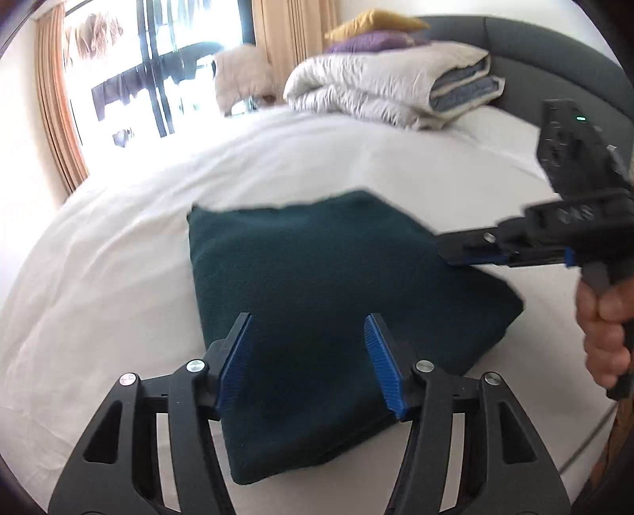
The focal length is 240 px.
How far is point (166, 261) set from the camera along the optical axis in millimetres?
328

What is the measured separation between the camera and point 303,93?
1.12m

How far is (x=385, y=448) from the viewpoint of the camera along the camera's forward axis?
0.458 ft

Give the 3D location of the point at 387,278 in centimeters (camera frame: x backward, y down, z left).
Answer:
(-21.2, 2.1, -6.9)

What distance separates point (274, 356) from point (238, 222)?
18.3 centimetres

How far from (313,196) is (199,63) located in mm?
2477

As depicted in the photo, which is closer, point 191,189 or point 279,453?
point 279,453

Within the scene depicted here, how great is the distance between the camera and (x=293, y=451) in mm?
120

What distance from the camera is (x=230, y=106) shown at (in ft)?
5.50

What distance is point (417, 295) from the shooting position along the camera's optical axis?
19.7cm

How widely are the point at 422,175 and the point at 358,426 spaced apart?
53.7 cm

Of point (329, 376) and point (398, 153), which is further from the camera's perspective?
point (398, 153)

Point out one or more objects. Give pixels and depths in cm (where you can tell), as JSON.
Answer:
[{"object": "grey headboard", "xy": [555, 59]}, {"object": "white bed sheet", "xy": [118, 258], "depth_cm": 34.1}, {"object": "dark green garment", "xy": [337, 277], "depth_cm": 21.6}]

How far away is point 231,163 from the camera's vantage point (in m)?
0.62

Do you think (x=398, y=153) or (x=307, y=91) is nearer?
(x=398, y=153)

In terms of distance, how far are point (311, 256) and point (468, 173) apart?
572 mm

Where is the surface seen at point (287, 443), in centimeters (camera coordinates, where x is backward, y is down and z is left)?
(-12.4, 12.2, 1.5)

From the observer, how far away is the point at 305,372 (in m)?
0.16
